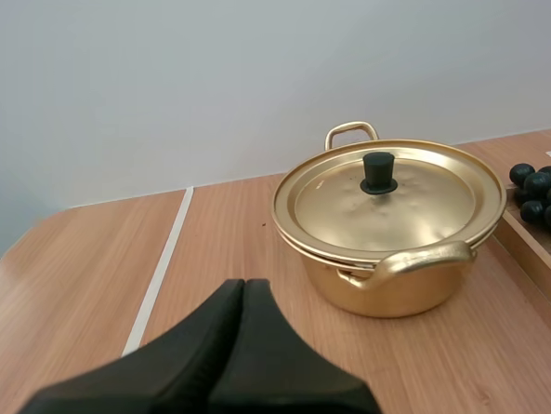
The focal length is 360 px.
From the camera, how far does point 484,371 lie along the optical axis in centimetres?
21.7

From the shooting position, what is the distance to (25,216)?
53.5 centimetres

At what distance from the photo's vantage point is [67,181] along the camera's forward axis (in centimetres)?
50.4

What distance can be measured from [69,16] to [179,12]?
11.8cm

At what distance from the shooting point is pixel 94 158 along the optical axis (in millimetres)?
485

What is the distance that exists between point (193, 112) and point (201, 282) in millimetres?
222

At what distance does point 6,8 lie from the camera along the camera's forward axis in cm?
38.9

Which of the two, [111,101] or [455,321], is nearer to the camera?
[455,321]

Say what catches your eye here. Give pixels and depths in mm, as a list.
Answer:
- black knob (379,172): 258 mm

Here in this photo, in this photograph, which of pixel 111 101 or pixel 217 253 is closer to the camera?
pixel 217 253

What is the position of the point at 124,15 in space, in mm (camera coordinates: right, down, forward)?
(-162, -207, 393)

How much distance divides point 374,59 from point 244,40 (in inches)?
5.98

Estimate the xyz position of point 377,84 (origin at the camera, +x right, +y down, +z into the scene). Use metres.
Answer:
(0.124, -0.149, 0.434)

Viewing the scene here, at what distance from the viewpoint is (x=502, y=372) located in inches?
8.43

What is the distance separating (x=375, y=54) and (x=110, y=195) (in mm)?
398

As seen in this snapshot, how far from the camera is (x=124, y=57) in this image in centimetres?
41.6

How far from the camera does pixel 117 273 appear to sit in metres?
0.37

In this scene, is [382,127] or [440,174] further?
[382,127]
